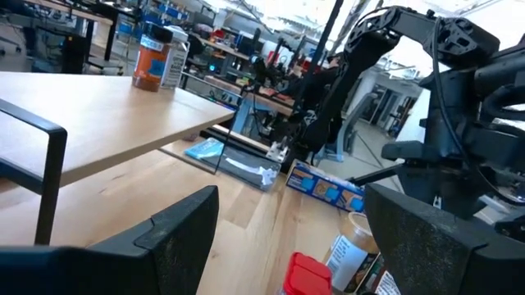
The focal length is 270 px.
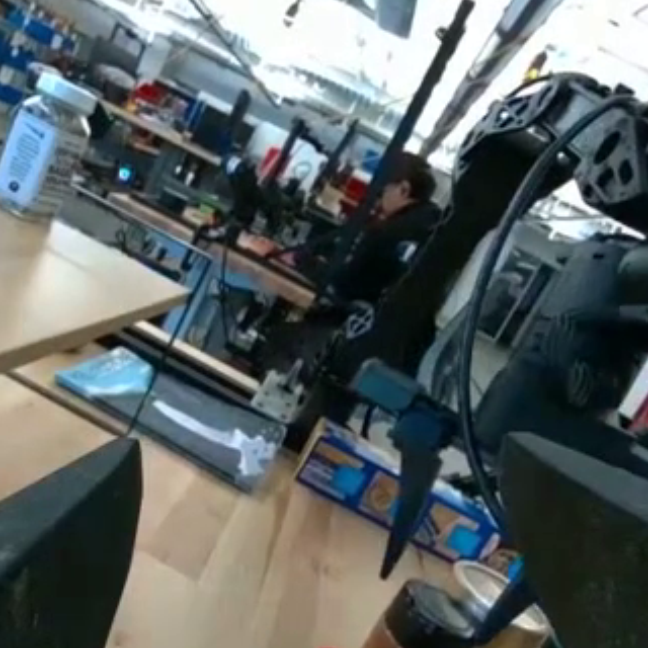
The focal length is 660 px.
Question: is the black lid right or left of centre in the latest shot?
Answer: Right.

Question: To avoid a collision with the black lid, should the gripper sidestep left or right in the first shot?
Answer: Right.

